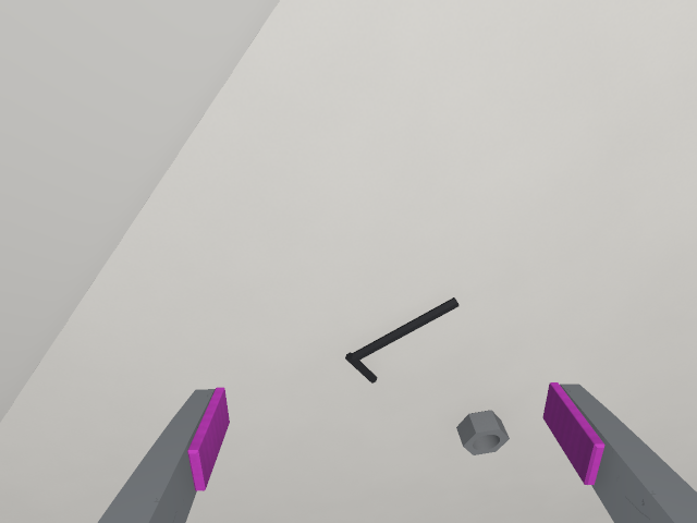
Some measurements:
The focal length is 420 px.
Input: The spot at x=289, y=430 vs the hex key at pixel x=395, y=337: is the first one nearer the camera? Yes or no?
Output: no
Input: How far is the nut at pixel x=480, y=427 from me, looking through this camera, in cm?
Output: around 19.1 cm
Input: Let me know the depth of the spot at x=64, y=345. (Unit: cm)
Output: around 14.7 cm
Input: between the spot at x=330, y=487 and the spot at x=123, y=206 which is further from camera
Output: the spot at x=330, y=487
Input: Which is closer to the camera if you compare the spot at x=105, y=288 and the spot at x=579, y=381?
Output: the spot at x=105, y=288
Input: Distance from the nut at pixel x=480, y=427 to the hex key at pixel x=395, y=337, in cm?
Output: around 7.2 cm
